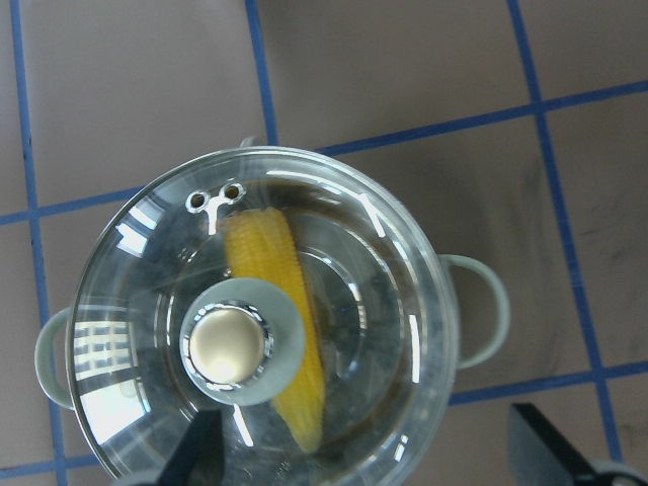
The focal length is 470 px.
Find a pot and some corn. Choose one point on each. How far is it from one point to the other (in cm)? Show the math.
Pot: pixel (264, 289), depth ≈ 25.7 cm
Corn: pixel (259, 245), depth ≈ 32.7 cm
Difference across the image ≈ 2.7 cm
Depth difference = 32.7 − 25.7 = 7.0 cm
Straight-line distance = √(difference across the image² + depth difference²) = √(2.7² + 7.0²) = 7.5 cm
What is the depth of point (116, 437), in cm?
29.0
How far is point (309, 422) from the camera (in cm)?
32.9
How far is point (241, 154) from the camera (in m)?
0.296
